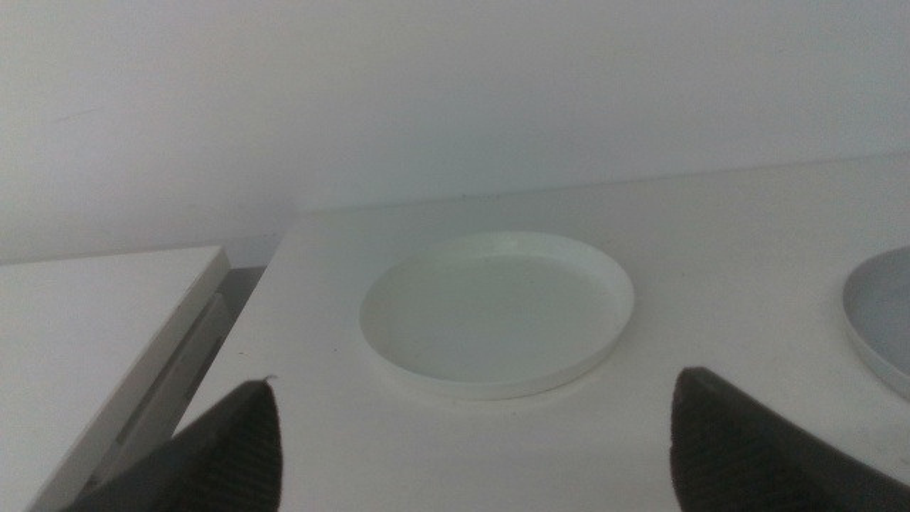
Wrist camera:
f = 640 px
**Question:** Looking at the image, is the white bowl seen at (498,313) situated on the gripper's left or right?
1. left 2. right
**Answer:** 2

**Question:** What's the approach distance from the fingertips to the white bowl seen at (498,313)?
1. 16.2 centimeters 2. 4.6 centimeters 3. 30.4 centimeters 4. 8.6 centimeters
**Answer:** 3

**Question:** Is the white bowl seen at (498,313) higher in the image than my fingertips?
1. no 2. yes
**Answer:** 2

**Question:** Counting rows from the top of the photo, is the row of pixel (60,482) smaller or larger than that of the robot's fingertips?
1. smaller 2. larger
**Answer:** 2

